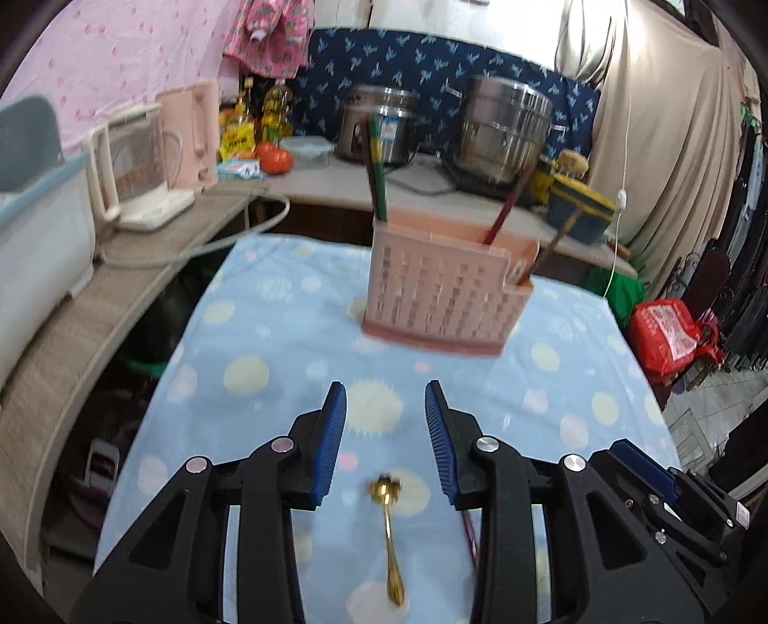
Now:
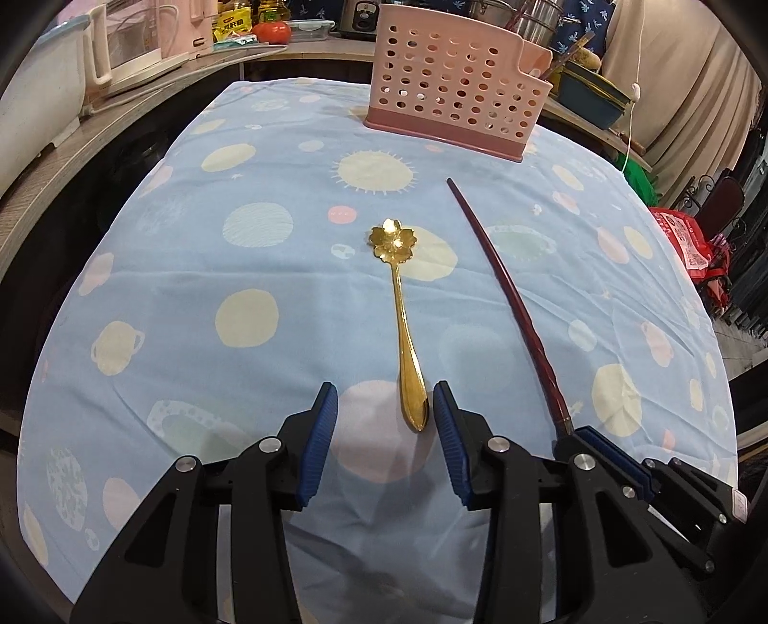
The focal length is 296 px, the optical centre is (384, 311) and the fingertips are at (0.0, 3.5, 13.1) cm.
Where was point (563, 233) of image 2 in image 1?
[526, 441]
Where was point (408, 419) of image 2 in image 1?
[393, 598]
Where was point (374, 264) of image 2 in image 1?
[371, 507]
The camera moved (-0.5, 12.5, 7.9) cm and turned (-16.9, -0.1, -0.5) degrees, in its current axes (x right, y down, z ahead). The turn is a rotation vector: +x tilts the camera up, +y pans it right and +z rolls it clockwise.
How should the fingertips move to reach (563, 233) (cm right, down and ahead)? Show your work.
Match in image 1: (526, 441)
Lens distortion: too large to triangulate
Estimated depth ≈ 21.9 cm
Right of the camera ≈ 15.8 cm
Down from the camera ≈ -6.9 cm
Offset = (right, down, depth) − fingertips = (15.8, -6.9, 21.9) − (0.0, 3.5, 13.1) = (15.8, -10.4, 8.8) cm
Between the fingers? no
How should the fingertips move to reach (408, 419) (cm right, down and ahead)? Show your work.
Match in image 1: (393, 598)
Lens distortion: too large to triangulate
Estimated depth ≈ 12.5 cm
Right of the camera ≈ 1.1 cm
Down from the camera ≈ 4.8 cm
Offset = (right, down, depth) − fingertips = (1.1, 4.8, 12.5) − (0.0, 3.5, 13.1) = (1.1, 1.3, -0.6) cm
Between the fingers? maybe
